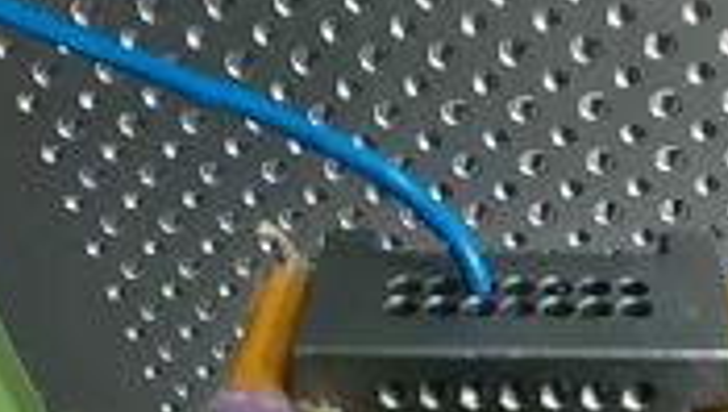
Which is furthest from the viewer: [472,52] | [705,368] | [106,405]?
[106,405]

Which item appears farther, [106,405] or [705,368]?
[106,405]

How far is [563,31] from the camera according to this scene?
331mm

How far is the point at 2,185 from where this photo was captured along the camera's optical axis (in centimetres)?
41.7

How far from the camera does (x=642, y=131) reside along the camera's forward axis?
0.352 m

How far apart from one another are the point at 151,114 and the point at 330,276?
0.870 ft

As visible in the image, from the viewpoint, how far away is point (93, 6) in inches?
14.32

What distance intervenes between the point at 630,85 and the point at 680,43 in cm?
2.0

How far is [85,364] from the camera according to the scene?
0.470 meters

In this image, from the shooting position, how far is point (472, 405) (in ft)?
0.390

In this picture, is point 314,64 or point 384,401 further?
point 314,64

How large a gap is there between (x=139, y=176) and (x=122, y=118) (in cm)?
2.2

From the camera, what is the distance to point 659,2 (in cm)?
31.9

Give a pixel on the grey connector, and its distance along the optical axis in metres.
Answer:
[513,380], 0.117 metres

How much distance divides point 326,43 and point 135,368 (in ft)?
0.556

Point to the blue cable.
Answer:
[31, 27]

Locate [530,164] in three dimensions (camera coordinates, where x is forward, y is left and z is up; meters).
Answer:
(0.368, -0.049, 0.012)

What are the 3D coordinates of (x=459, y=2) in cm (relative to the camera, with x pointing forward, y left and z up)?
(33.3, -2.5, 5.5)

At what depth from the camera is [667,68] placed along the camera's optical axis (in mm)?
332
